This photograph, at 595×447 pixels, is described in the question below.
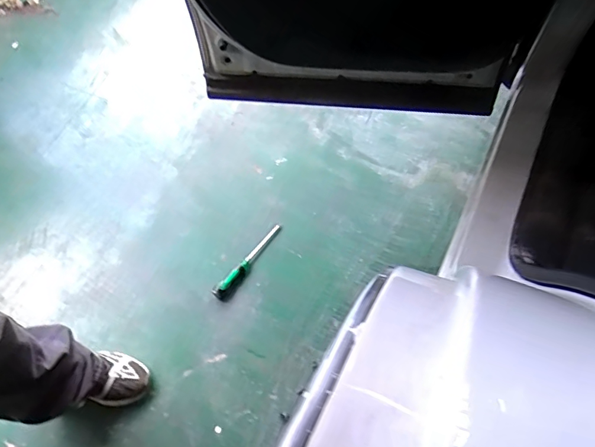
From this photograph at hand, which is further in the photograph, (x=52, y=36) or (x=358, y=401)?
(x=52, y=36)

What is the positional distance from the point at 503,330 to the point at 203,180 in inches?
44.26

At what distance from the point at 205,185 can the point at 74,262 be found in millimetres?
409

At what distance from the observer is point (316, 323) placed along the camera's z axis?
111.6cm

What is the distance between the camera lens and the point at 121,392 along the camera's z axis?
95.9cm

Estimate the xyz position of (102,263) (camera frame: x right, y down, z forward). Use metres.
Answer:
(-0.514, 0.105, 1.165)

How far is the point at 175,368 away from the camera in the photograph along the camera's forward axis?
103.5cm

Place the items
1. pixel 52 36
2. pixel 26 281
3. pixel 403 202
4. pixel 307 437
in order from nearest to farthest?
pixel 307 437, pixel 26 281, pixel 403 202, pixel 52 36

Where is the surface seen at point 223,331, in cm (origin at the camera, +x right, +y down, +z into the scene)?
(-18.3, 26.8, 109.1)

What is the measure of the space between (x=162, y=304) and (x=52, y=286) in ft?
0.941

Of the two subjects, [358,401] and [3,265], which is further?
[3,265]

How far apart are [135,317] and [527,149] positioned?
102.7cm

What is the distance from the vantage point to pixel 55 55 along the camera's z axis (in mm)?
1513

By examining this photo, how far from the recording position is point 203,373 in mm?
1032

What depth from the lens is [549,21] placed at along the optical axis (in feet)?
3.676

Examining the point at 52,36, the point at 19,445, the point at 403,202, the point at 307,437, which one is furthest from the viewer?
the point at 52,36

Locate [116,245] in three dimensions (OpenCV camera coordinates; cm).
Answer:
(-48.9, 6.0, 119.5)

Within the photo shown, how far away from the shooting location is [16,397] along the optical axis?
2.560ft

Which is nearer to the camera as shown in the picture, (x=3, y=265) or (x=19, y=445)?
(x=19, y=445)

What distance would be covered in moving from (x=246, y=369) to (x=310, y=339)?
171mm

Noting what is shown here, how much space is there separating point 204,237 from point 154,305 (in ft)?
0.739

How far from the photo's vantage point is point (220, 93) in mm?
1009

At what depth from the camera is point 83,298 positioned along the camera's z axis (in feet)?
3.673
